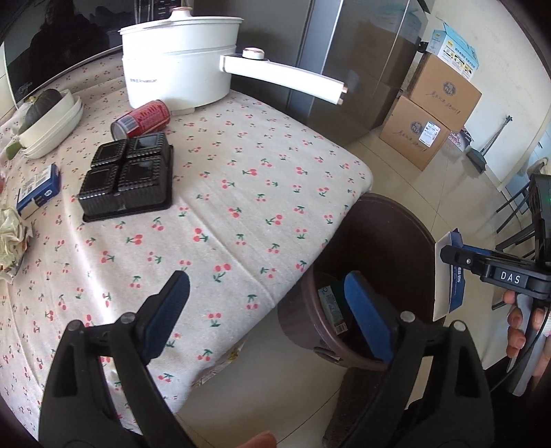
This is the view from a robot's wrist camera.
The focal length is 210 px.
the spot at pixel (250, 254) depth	18.7 cm
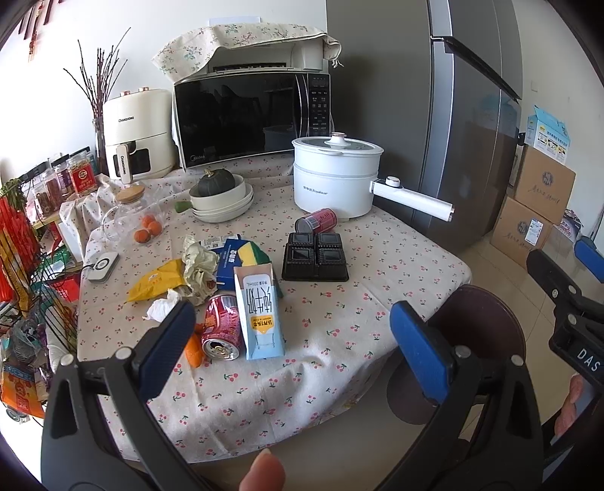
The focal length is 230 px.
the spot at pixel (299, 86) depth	55.3 cm
